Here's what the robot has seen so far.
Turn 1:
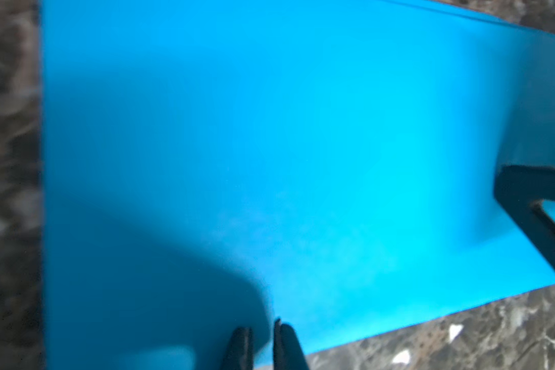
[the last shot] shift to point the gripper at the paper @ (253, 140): left by 0.1 centimetres and up by 4.6 centimetres
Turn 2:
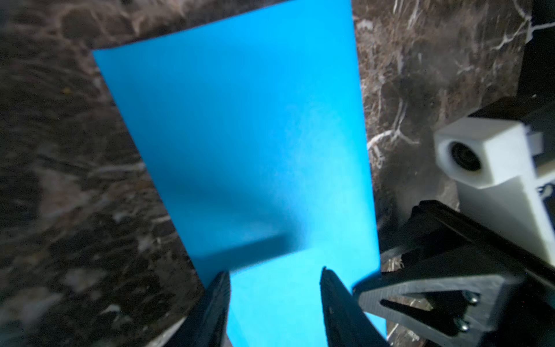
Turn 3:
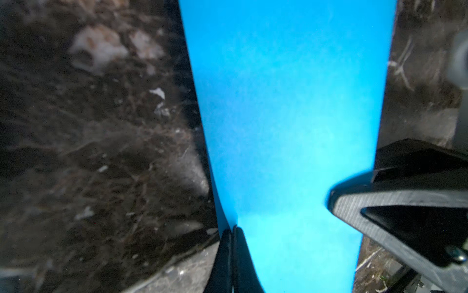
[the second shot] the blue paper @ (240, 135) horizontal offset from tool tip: left by 1.3 centimetres
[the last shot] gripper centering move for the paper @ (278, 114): right by 2.4 centimetres and up by 6.3 centimetres
